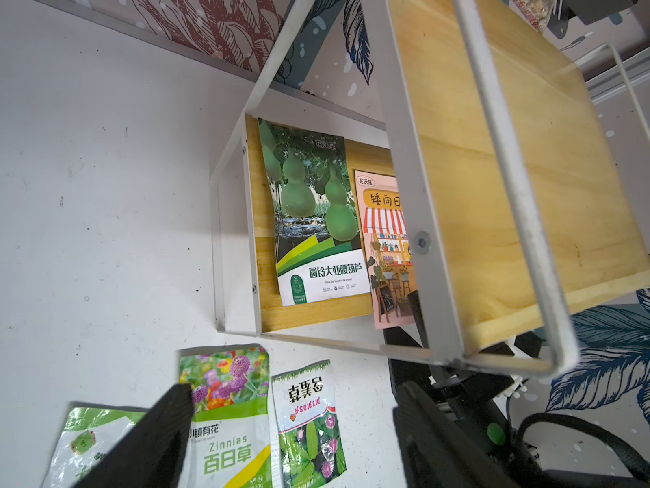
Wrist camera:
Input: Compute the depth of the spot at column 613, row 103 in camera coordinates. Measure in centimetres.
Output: 65.5 centimetres from the camera.
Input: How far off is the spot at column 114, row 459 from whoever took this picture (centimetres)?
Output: It's 5.9 centimetres away.
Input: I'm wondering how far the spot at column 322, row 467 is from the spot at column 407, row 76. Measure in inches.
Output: I'd say 18.3 inches.
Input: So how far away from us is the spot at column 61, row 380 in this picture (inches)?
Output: Approximately 10.1 inches.
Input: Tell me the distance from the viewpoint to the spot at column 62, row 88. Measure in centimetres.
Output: I'd say 30.8 centimetres.
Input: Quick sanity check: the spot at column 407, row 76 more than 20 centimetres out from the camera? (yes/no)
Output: no
